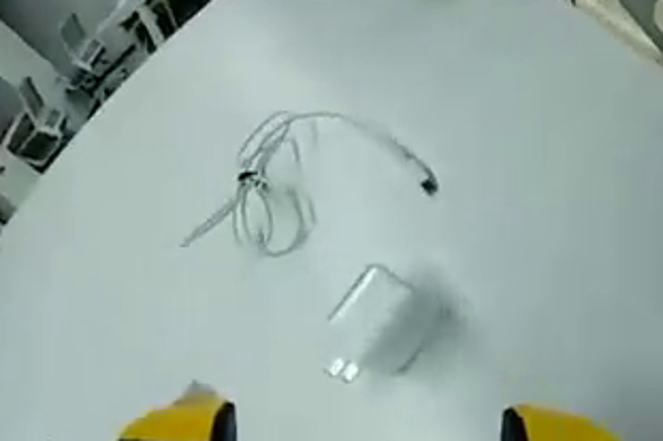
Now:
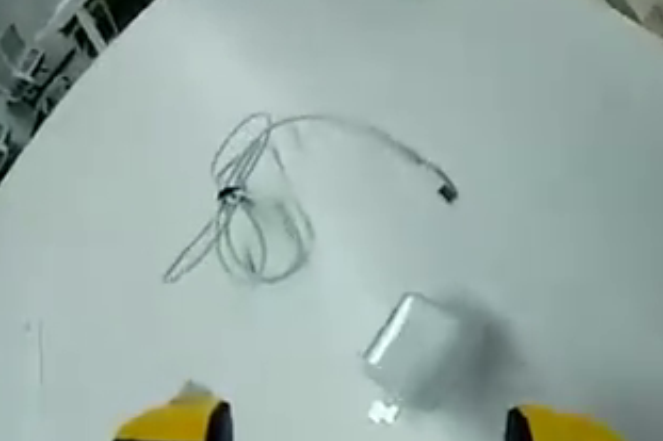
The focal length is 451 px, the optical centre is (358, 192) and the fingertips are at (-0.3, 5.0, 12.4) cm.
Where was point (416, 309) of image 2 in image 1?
[378, 279]
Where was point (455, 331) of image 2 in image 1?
[410, 299]
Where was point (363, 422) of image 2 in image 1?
[333, 382]
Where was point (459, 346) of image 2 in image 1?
[416, 314]
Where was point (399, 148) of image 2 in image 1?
[395, 144]
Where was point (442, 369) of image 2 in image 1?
[399, 334]
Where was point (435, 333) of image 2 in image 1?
[392, 300]
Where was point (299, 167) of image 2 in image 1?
[311, 158]
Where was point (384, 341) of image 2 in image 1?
[347, 304]
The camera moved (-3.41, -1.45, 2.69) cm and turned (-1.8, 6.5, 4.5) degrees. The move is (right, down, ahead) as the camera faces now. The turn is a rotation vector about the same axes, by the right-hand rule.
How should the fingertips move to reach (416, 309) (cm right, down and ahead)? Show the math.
Same point in image 1: (378, 279)
Lens distortion: small
Corrected for the turn = (378, 279) rotated by (1.8, -6.5, -4.5) degrees = (333, 265)
Shift in x = 333 - 416 = -83 px
Pixels from centre = 333 - 358 = -25 px
Depth = (focal length · move right - pixels from centre · move ahead) / shift = (451 · (-3.41) - (-25) · 2.69) / (-83) = (-1537.91 - (-67.25)) / (-83) = -1470.66 / (-83) = 17.7 cm
Right of the camera = (x - centre x) · depth / focal length = (416 - 358) · 17.7 / 451 = 2.3 cm
Down from the camera = (y - centre y) · depth / focal length = (309 - 192) · 17.7 / 451 = 4.6 cm
From the fingertips = (right, down, depth) - fingertips = (2.3, 4.6, 17.7) - (-0.3, 5.0, 12.4) = (2.6, -0.4, 5.3) cm
Would closing now pinch that exact spot? no
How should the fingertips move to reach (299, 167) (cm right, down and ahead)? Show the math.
Same point in image 1: (311, 158)
Lens distortion: small
Corrected for the turn = (311, 158) rotated by (1.8, -6.5, -4.5) degrees = (255, 149)
Shift in x = 255 - 299 = -44 px
Pixels from centre = 255 - 358 = -103 px
Depth = (focal length · move right - pixels from centre · move ahead) / shift = (451 · (-3.41) - (-103) · 2.69) / (-44) = (-1537.91 - (-277.07)) / (-44) = -1260.84 / (-44) = 28.7 cm
Right of the camera = (x - centre x) · depth / focal length = (299 - 358) · 28.7 / 451 = -3.8 cm
Down from the camera = (y - centre y) · depth / focal length = (167 - 192) · 28.7 / 451 = -1.6 cm
From the fingertips = (right, down, depth) - fingertips = (-3.8, -1.6, 28.7) - (-0.3, 5.0, 12.4) = (-3.5, -6.6, 16.3) cm
Would closing now pinch that exact spot? no
